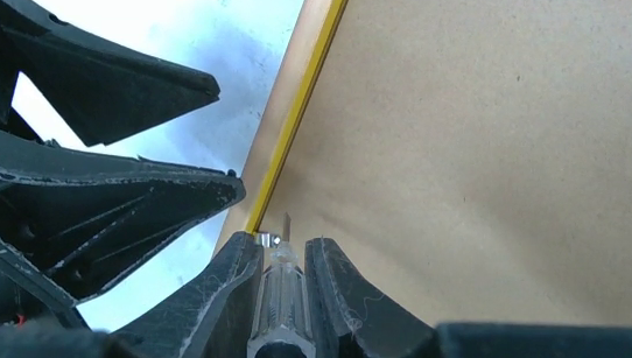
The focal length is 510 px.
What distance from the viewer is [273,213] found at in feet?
0.899

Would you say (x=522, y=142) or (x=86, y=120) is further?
(x=86, y=120)

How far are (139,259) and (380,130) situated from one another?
0.387 feet

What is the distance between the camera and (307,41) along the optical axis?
0.763 feet

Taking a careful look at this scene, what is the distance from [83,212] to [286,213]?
0.109 metres

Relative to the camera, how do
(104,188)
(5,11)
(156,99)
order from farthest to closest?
(156,99), (5,11), (104,188)

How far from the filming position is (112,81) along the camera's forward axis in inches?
9.34

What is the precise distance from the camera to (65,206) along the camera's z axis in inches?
7.10

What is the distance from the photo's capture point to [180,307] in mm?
87

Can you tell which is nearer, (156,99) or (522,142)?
(522,142)

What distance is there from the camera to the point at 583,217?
18.8 centimetres

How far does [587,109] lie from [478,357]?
0.582 ft

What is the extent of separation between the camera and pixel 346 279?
10.4 cm

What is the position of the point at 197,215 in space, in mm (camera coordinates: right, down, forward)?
(-48, 15, 203)

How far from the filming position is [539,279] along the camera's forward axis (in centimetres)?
19.9

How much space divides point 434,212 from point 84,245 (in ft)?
0.472

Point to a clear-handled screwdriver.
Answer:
(281, 311)

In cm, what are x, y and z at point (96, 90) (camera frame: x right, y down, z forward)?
(-10.6, -4.3, 24.0)
